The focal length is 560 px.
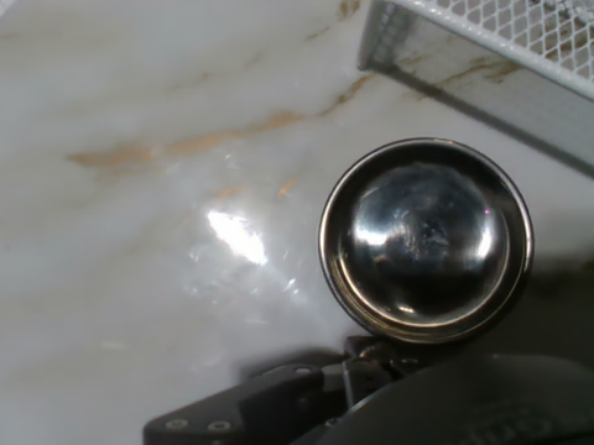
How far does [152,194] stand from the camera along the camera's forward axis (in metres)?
0.226

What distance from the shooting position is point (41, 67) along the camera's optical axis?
230 millimetres

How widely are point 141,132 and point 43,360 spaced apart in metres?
0.100

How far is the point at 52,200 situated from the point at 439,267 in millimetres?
155

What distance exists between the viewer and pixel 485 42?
16.5 cm

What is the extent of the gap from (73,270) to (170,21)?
0.360 feet

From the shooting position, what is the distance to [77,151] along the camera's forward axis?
22.7 centimetres

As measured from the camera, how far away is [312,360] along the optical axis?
222 millimetres

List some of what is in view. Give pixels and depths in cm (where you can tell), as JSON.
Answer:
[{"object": "white wire-mesh basket", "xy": [510, 62]}, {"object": "plate", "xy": [426, 241], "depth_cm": 20.4}]

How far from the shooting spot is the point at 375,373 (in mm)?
131

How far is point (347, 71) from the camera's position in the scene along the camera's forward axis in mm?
230

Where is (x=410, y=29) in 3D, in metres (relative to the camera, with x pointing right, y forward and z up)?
(0.046, 0.230, 0.078)

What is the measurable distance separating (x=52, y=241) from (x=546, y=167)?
7.89 inches

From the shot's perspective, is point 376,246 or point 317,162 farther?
point 317,162

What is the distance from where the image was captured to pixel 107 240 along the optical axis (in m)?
0.225

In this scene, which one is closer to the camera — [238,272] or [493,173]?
[493,173]

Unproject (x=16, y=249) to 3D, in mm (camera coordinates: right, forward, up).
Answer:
(-115, 225, -11)
